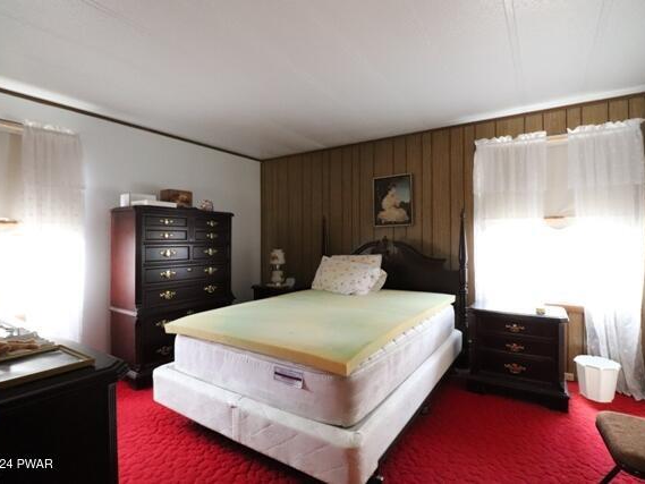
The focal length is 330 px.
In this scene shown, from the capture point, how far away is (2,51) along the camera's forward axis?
6.93ft

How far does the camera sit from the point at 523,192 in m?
2.95

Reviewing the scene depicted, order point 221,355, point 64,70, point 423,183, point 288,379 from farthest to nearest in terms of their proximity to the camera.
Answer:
point 423,183 → point 64,70 → point 221,355 → point 288,379

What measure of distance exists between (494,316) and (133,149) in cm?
371

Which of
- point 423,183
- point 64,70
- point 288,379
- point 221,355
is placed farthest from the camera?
point 423,183

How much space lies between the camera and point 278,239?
4.63 metres

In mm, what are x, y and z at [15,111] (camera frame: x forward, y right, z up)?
(2658, -2389, 1015)

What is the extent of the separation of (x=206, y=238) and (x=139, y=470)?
2.11 m

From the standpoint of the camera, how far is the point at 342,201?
4057mm

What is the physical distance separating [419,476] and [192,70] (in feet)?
9.37

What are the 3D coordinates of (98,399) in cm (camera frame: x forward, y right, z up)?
(90, -59, -42)

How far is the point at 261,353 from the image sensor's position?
177cm

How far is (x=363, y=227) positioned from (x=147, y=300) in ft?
7.64

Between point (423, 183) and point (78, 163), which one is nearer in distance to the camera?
point (78, 163)

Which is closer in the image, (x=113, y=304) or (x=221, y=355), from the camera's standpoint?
(x=221, y=355)

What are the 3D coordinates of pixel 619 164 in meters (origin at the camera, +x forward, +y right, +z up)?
(2.58, 2.38, 0.62)

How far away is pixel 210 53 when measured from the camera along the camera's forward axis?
2114 mm

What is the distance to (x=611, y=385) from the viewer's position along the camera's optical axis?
7.80 feet

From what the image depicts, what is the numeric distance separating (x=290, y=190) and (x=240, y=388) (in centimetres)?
307

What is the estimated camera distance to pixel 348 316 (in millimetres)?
2247

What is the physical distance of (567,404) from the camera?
2.29 meters

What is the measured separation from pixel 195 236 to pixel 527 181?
125 inches

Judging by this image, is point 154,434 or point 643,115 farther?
point 643,115
